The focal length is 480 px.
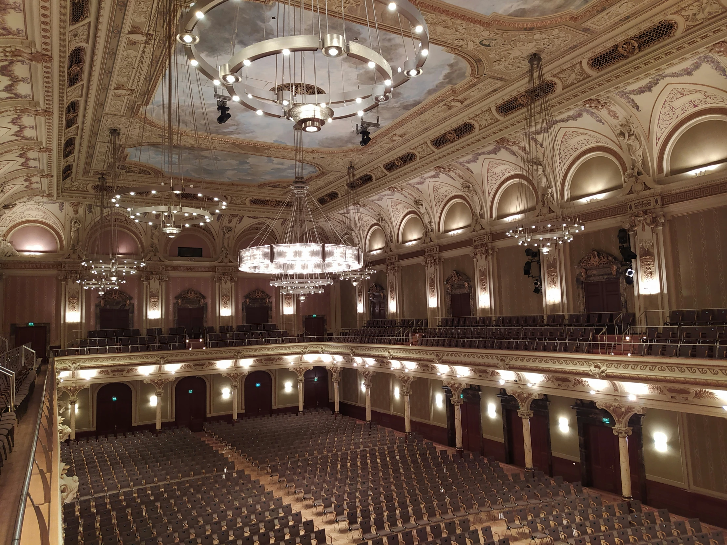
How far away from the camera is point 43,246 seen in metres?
23.7

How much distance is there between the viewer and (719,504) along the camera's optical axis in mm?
12914

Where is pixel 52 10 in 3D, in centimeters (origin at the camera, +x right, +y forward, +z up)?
(-537, 828, 454)

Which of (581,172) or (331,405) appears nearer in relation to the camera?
(581,172)

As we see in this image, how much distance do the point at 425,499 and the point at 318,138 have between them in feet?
40.7

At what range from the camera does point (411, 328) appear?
22.7m

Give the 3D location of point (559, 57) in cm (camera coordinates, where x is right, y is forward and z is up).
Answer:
(498, 1219, 548)

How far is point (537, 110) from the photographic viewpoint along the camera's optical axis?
14.6m

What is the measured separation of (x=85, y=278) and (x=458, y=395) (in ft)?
57.1

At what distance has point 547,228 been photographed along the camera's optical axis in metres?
16.6

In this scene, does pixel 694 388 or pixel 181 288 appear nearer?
pixel 694 388

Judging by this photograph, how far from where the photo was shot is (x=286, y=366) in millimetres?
25812

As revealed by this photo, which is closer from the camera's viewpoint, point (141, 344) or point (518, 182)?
point (518, 182)

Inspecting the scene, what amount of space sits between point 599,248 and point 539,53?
7.17m

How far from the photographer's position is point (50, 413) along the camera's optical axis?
875cm

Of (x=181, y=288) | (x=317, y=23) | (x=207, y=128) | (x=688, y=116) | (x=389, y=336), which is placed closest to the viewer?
(x=317, y=23)

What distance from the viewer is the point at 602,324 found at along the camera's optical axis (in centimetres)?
1527

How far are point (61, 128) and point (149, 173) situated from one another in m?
7.34

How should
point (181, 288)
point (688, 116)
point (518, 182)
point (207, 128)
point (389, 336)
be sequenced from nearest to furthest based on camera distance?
point (688, 116)
point (207, 128)
point (518, 182)
point (389, 336)
point (181, 288)

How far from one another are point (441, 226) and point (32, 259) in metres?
19.9

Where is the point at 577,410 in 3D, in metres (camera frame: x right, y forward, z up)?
(7.40, 16.58, -4.78)

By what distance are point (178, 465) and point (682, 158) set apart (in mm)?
18508

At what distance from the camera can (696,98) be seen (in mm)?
13008
